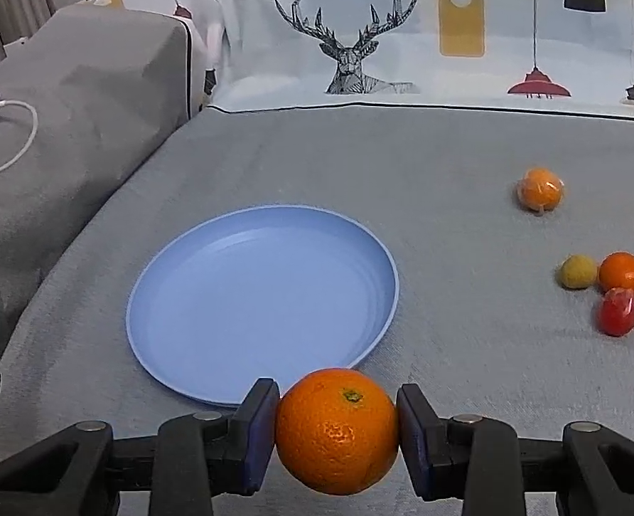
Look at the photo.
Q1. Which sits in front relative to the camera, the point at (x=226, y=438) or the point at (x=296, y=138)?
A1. Looking at the point at (x=226, y=438) and the point at (x=296, y=138), the camera sits closer to the point at (x=226, y=438).

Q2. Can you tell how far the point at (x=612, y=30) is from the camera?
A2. Seen from the camera, the point at (x=612, y=30) lies at a depth of 22.6 inches.

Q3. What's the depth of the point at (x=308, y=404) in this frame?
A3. The z-distance from the camera to the point at (x=308, y=404) is 5.1 inches.

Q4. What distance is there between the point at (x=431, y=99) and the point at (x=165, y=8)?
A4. The vector from the point at (x=431, y=99) to the point at (x=165, y=8) has a length of 14.0 inches.

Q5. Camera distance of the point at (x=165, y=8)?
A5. In camera coordinates, the point at (x=165, y=8) has a depth of 23.7 inches.

